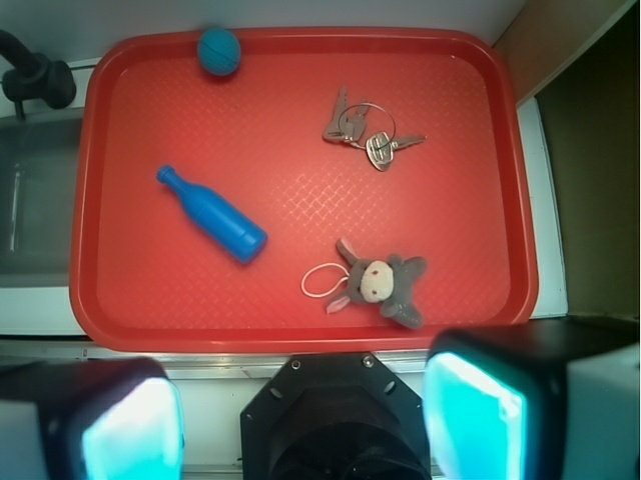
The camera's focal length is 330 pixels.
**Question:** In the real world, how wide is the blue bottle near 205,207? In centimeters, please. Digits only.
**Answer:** 3.0

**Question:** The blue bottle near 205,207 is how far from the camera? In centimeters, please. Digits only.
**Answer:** 26.5

